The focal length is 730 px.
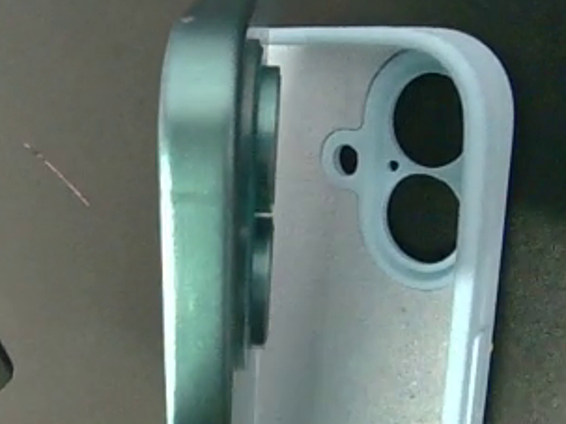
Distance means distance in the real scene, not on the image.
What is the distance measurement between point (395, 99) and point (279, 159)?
31 millimetres

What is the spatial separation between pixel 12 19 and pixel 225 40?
0.611 feet

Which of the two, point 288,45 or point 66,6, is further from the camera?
point 66,6

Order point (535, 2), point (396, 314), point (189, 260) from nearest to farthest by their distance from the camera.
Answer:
point (189, 260) → point (535, 2) → point (396, 314)

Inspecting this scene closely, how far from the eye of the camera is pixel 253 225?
0.082 metres

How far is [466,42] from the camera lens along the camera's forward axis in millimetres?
122

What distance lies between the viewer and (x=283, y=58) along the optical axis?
0.498 ft

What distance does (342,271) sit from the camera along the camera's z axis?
0.152 meters

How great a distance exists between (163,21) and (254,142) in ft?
0.363

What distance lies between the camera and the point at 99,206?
0.214 meters

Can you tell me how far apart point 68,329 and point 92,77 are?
0.089 metres

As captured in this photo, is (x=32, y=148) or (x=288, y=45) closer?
(x=288, y=45)

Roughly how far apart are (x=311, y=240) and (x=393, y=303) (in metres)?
0.023

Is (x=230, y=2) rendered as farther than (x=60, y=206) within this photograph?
No

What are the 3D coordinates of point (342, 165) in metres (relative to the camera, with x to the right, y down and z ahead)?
(0.011, -0.009, 0.150)

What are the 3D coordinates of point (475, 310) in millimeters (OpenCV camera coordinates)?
(32, 17, 130)

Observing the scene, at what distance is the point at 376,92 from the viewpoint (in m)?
0.139

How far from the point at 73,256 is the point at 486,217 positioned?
14.5 centimetres

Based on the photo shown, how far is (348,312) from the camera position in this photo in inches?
6.02

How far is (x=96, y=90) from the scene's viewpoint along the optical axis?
20.5 centimetres

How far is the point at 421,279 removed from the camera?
13.8 cm

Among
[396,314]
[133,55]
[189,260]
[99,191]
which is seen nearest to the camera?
[189,260]

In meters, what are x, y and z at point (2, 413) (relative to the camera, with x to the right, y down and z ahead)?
(-0.119, 0.086, 0.295)
